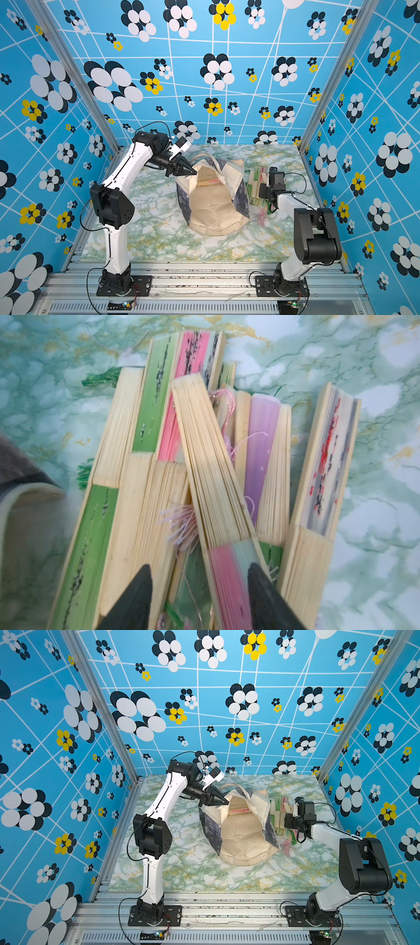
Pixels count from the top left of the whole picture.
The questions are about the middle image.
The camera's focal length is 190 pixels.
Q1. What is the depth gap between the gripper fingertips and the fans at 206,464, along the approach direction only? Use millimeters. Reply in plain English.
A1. In the gripper's forward direction, the gap from the tips to the fans at 206,464 measures 54 millimeters.

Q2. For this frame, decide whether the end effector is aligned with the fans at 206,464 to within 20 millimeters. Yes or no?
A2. no

